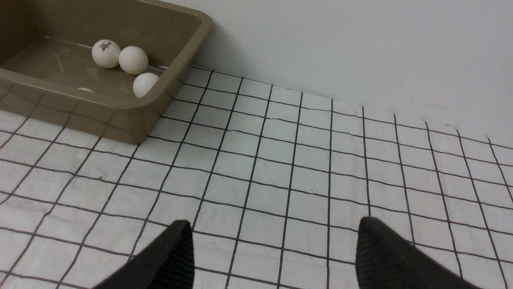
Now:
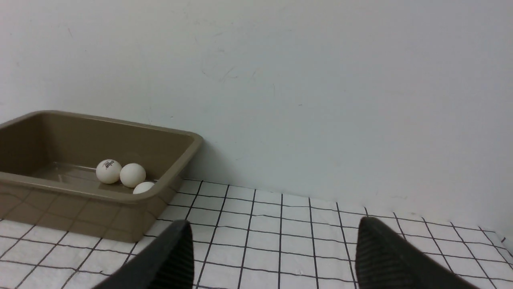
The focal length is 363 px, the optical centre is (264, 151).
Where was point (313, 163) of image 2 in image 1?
[342, 60]
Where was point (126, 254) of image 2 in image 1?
[128, 158]
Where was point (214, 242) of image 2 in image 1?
[222, 149]
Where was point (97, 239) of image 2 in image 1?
[95, 138]
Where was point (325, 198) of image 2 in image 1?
[350, 100]
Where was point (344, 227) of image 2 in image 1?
[367, 138]
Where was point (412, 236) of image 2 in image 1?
[442, 153]
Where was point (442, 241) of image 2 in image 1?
[474, 161]
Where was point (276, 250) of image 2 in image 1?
[289, 163]
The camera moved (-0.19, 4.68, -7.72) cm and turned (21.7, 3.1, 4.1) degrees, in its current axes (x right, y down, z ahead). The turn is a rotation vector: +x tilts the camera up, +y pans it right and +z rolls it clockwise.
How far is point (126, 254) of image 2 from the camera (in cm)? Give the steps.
In image 1: (128, 158)
Lens distortion: small
Without the rotation = (128, 158) rotated by (-21.7, -3.1, -4.1) degrees = (97, 318)
Shift in y = 318 − 254 = 64 px
Pixels from centre = 318 − 151 = 167 px
Depth = (focal length × move down − pixels from centre × move ahead) / shift = (363 × 4.68 − 167 × (-7.72)) / 64 = (1698.84 − (-1289.24)) / 64 = 2988.08 / 64 = 46.7 cm
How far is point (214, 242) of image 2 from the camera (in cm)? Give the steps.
In image 1: (222, 149)
Lens distortion: small
Without the rotation = (222, 149) rotated by (-21.7, -3.1, -4.1) degrees = (203, 298)
Shift in y = 298 − 242 = 56 px
Pixels from centre = 298 − 151 = 147 px
Depth = (focal length × move down − pixels from centre × move ahead) / shift = (363 × 4.68 − 147 × (-7.72)) / 56 = (1698.84 − (-1134.84)) / 56 = 2833.68 / 56 = 50.6 cm
